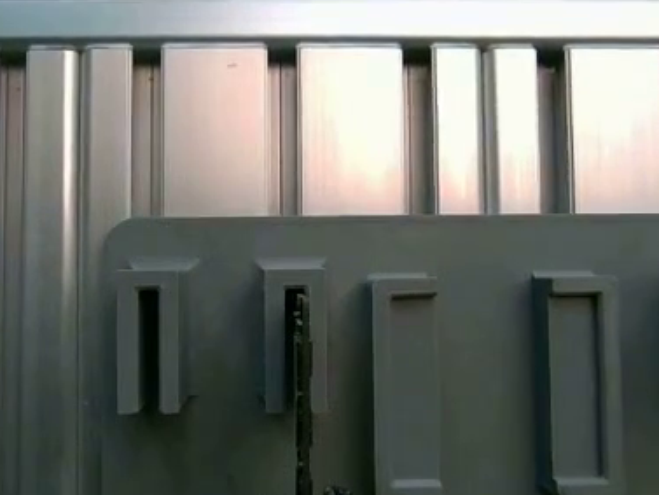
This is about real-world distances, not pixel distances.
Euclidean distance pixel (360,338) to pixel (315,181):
46 millimeters
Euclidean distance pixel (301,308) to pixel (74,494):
86 millimeters
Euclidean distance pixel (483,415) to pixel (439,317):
29 millimeters
